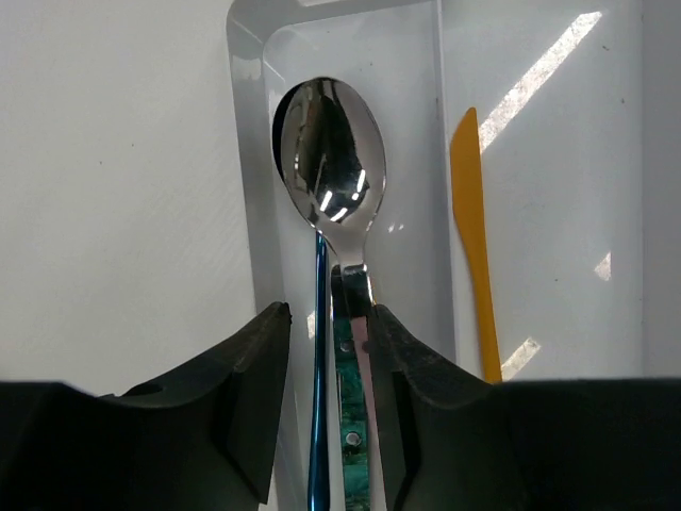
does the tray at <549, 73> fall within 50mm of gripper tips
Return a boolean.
false

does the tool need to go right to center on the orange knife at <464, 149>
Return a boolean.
true

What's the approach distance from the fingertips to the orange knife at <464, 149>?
Still 66mm.

